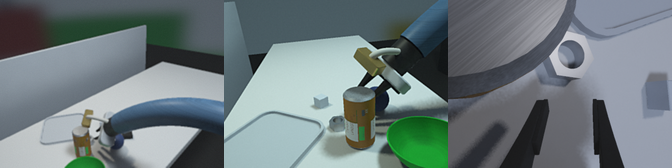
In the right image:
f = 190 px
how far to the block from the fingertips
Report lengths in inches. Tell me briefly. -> About 4.9 inches.
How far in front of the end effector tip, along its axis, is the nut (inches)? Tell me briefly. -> Approx. 2.6 inches.
